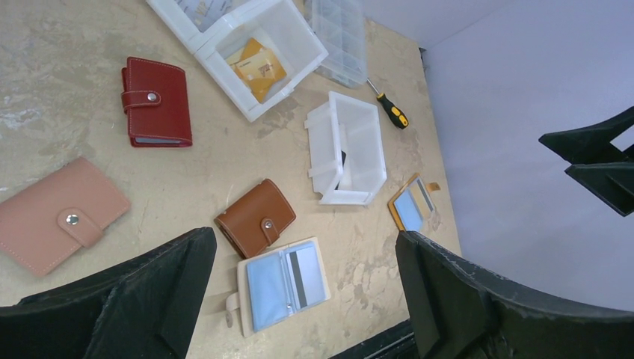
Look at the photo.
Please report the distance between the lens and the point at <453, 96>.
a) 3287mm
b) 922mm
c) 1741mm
b) 922mm
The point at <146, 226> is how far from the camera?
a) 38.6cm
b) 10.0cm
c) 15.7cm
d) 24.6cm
a) 38.6cm
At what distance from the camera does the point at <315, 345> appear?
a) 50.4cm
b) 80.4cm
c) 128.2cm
a) 50.4cm
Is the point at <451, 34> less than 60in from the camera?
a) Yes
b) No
a) Yes
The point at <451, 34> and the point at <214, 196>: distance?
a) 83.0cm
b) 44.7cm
a) 83.0cm
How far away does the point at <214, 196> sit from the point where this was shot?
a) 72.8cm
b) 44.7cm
b) 44.7cm
